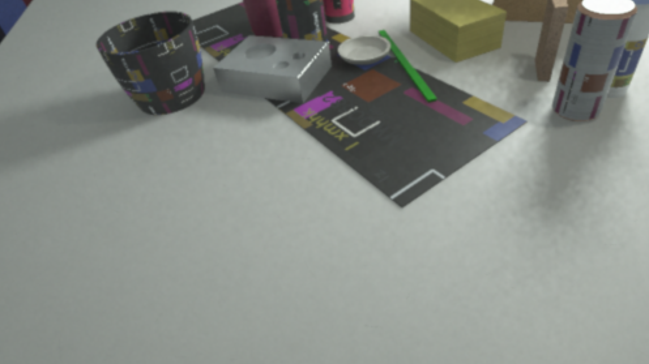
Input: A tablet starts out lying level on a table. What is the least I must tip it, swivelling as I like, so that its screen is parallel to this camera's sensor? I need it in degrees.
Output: 46 degrees
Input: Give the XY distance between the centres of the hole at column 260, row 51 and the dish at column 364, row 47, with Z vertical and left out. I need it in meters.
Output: 0.16 metres
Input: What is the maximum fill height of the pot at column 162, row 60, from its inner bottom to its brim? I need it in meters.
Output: 0.10 metres
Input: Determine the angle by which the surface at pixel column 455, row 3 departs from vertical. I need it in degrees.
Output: 90 degrees
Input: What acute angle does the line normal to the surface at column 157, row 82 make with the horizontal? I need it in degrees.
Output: 7 degrees
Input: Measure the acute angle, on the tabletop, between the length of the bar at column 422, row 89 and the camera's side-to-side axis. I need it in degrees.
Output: 79 degrees
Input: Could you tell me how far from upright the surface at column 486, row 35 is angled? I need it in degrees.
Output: 0 degrees
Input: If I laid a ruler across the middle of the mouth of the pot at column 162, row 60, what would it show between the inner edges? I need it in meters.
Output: 0.13 metres
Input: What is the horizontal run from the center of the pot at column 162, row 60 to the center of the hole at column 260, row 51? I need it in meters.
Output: 0.15 metres
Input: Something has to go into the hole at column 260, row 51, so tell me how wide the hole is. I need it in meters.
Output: 0.05 metres
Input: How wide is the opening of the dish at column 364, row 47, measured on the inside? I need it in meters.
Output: 0.07 metres
